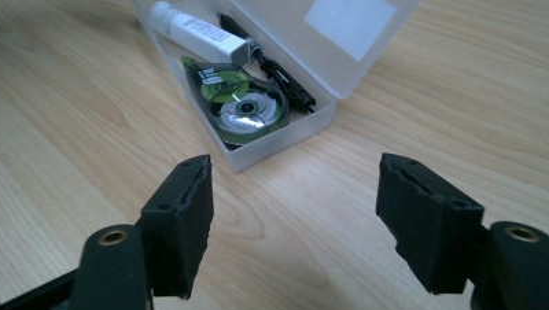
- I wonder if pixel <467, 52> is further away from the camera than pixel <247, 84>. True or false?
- true
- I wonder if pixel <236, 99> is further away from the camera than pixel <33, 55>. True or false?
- false
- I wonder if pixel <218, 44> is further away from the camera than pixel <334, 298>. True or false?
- true
